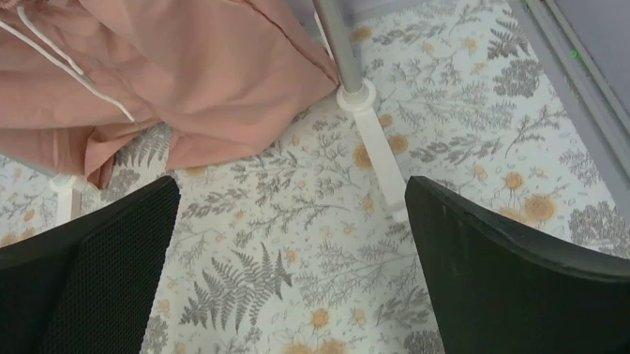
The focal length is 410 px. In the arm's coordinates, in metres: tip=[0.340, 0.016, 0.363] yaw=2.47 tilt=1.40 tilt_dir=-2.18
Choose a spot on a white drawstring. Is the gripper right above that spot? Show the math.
White drawstring: at (73, 72)
Where the gripper would land: (399, 301)
Gap right in the picture ≈ -0.288 m
Gap up in the picture ≈ 0.209 m
Picture right, in the arm's axes = (cos(yaw), sin(yaw)) = (cos(2.47), sin(2.47)) = (-0.783, 0.622)
Picture up, in the arm's axes = (-sin(yaw), cos(yaw)) = (-0.622, -0.783)
Move = gap right * picture right + gap up * picture up = -0.288 * (-0.783, 0.622) + 0.209 * (-0.622, -0.783) = (0.096, -0.343) m
New position = tip + move = (0.340, 0.016) + (0.096, -0.343) = (0.436, -0.327) m
Length of the move = sqrt(0.096^2 + (-0.343)^2) = 0.356 m
Lined up (within 0.02 m)? 0.356 >= 0.02, so no
